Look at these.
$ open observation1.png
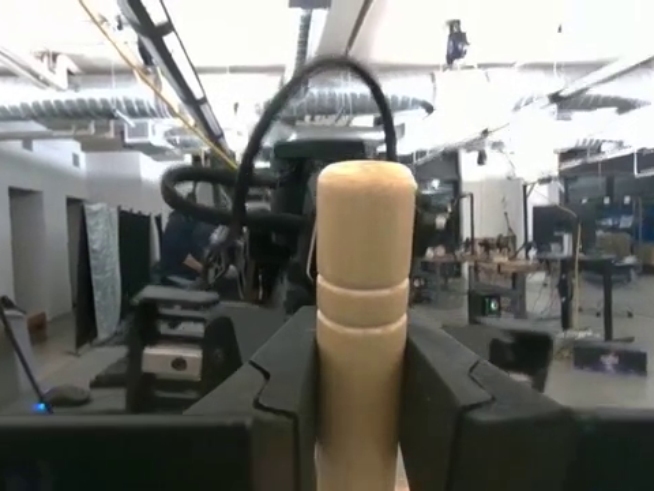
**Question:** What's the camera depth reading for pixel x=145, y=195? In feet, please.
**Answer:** 18.9

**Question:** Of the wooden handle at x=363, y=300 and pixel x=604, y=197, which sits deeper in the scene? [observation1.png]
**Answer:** pixel x=604, y=197

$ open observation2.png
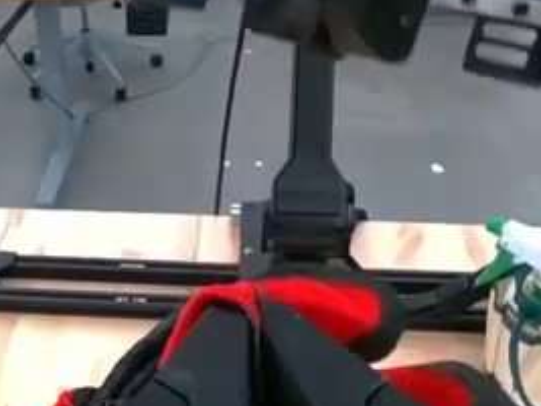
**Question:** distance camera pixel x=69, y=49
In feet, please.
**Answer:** 9.9

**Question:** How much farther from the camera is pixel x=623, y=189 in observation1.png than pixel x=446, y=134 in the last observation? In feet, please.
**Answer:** 9.7

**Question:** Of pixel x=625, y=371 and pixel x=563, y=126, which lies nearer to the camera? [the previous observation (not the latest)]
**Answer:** pixel x=625, y=371

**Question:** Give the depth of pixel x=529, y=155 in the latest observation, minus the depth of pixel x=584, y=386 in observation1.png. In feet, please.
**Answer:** -3.2

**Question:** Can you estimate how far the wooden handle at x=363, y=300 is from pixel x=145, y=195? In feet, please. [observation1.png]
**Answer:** 20.4

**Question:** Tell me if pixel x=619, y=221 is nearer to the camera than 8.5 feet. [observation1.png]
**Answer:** no

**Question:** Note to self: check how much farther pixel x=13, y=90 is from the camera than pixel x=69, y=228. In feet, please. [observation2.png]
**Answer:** 6.9

